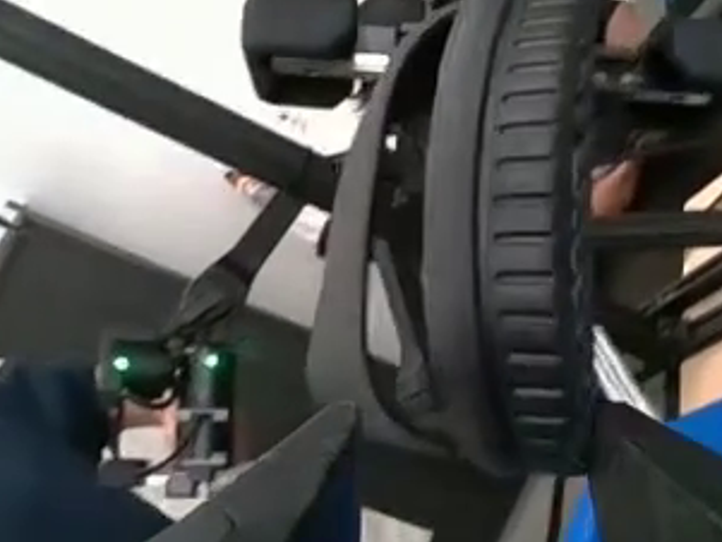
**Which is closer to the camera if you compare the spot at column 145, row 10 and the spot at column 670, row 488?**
the spot at column 670, row 488

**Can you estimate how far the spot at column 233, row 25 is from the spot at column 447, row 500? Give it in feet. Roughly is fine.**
6 ft

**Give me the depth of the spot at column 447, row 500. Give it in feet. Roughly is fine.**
8 ft

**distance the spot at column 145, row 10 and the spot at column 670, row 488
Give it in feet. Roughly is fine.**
11 ft

